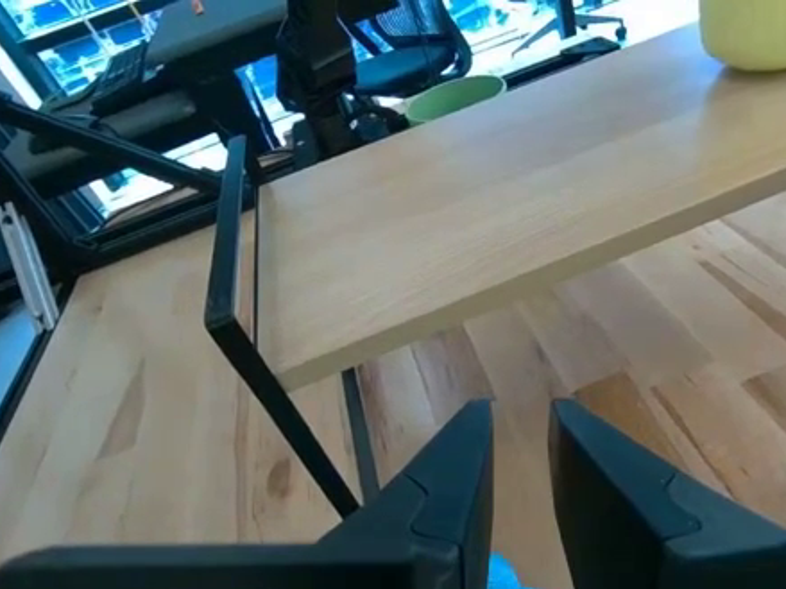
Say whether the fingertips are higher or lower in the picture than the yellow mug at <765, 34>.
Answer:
Lower
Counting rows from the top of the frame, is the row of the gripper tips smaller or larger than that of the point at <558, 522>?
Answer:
Smaller
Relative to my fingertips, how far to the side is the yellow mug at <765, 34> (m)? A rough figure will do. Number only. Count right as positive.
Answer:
0.13
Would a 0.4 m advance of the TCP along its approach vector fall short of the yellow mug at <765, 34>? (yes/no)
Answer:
No
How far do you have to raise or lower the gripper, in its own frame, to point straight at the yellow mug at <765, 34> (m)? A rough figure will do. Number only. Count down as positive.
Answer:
-0.09
